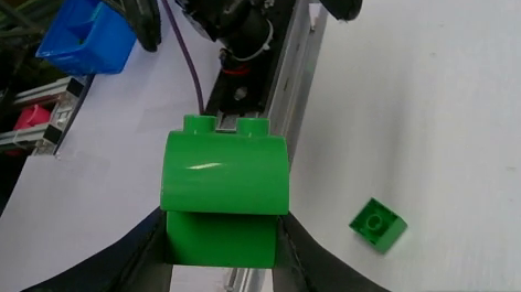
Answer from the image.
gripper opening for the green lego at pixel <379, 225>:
1.4 inches
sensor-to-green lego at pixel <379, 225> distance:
13.7 inches
